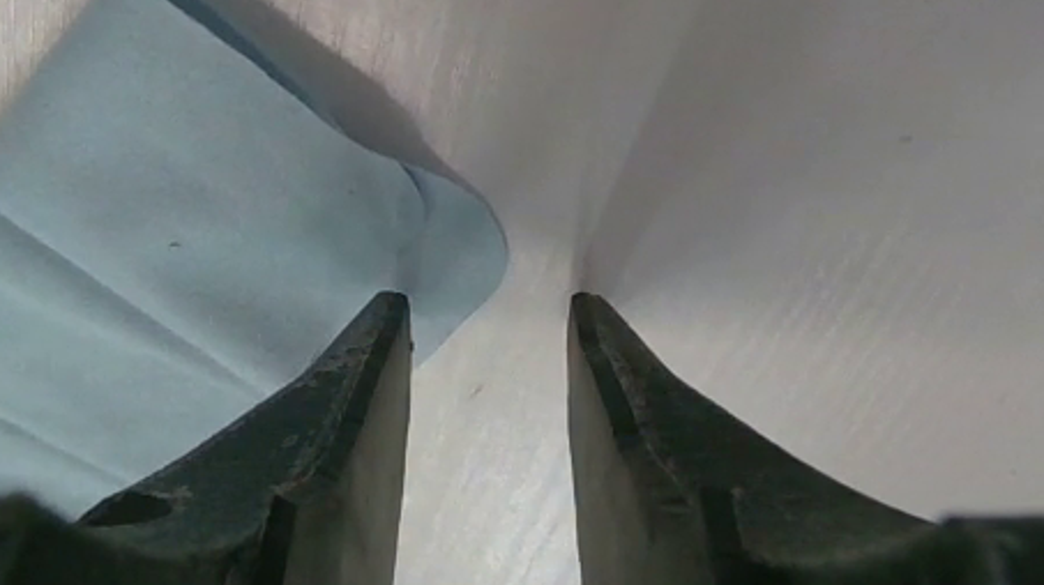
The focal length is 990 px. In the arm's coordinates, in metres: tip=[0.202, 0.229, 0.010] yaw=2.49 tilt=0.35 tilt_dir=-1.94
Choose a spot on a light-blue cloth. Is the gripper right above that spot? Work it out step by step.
Light-blue cloth: at (176, 231)
Spot straight below the gripper: (489, 296)
Error right in the image ≈ -0.047 m
Error up in the image ≈ 0.009 m
Image right, in the arm's axes = (cos(yaw), sin(yaw)) = (cos(2.49), sin(2.49)) = (-0.795, 0.606)
Image up, in the arm's axes = (-sin(yaw), cos(yaw)) = (-0.606, -0.795)
Move = error right * image right + error up * image up = -0.047 * (-0.795, 0.606) + 0.009 * (-0.606, -0.795) = (0.032, -0.036) m
New position = tip + move = (0.202, 0.229) + (0.032, -0.036) = (0.234, 0.193) m
Length of the move = sqrt(0.032^2 + (-0.036)^2) = 0.048 m
Lined up (within 0.02 m)? 0.048 >= 0.02, so no
